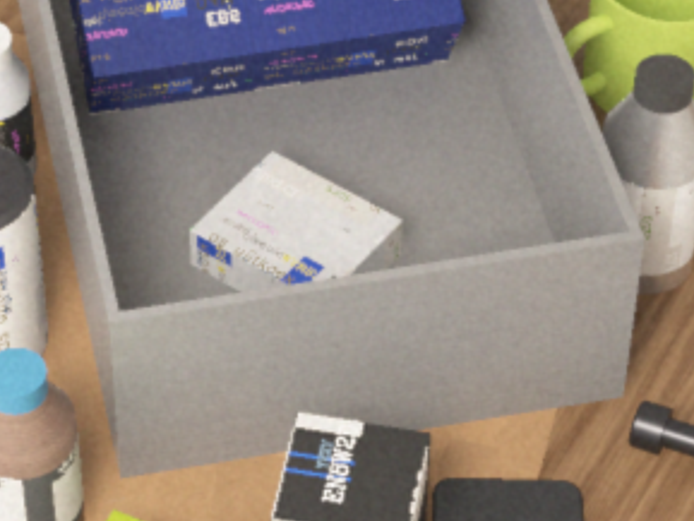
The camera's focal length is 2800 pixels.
Tell me the distance from the viewpoint to the box at (x=291, y=231). [metres] 1.47
Tell me the distance from the viewpoint to the bottle at (x=661, y=166). [metres] 1.42
Tell me the distance from the viewpoint to pixel (x=351, y=22). [metres] 1.53
Tell me the distance from the viewpoint to pixel (x=30, y=289). [metres] 1.40
Tell me the distance from the viewpoint to pixel (x=656, y=394). [metres] 1.45
Tell me the distance from the viewpoint to pixel (x=286, y=70). [metres] 1.56
What's the as-the-crow-flies distance from the bottle at (x=661, y=166) to the box at (x=291, y=231)? [metres] 0.20
Has pixel (x=159, y=193) got more than 3 m of space between it and the camera? True or false? False.
